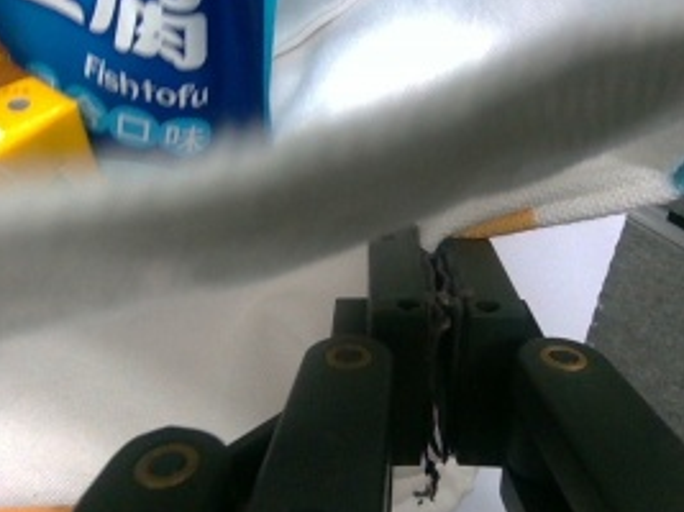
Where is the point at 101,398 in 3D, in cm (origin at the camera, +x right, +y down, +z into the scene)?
(-7.9, 4.7, 18.8)

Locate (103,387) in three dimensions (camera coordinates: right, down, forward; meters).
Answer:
(-0.079, 0.044, 0.189)

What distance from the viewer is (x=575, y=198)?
0.405ft

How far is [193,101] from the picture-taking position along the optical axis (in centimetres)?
16.4

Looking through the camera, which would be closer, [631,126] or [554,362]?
[554,362]

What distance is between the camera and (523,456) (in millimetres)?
73

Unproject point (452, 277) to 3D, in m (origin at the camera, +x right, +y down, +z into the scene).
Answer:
(0.019, 0.004, 0.094)

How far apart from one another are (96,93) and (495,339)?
14.0 centimetres

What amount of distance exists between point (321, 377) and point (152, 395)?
0.14m

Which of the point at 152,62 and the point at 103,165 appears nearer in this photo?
the point at 152,62

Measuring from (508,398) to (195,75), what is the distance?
0.410ft

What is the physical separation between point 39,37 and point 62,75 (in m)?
0.01

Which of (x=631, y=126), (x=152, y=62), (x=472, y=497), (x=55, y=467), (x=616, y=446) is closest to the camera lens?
(x=616, y=446)

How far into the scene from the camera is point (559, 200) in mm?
124

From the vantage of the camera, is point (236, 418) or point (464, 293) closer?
point (464, 293)

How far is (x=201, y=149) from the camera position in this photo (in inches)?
7.01

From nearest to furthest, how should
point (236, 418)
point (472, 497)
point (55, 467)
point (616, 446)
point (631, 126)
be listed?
1. point (616, 446)
2. point (631, 126)
3. point (55, 467)
4. point (236, 418)
5. point (472, 497)

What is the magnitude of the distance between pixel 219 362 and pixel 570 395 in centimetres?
15.8

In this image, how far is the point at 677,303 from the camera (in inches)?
42.65

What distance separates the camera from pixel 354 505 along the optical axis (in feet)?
0.16

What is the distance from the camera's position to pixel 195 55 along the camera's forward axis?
0.502 ft

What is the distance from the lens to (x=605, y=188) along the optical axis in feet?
0.40

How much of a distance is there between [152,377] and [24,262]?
73 millimetres
